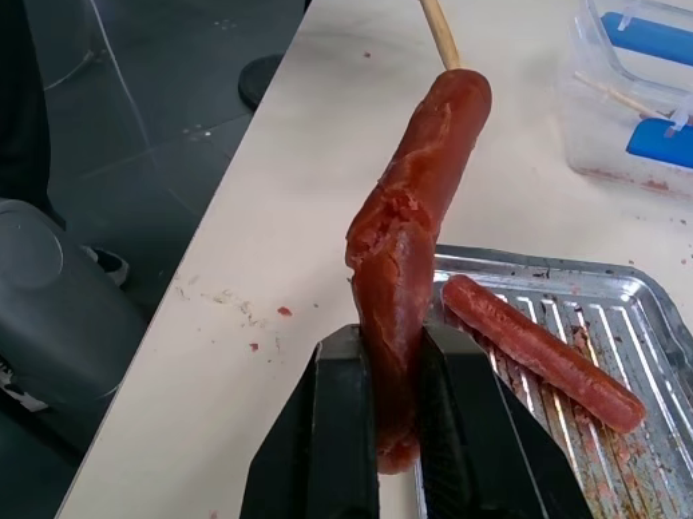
To centre the sausage in a zoomed-in view, which direction should the view window pan, left or right? right
Should a rope on the sausage be pulled rightwards to centre it in the frame? no
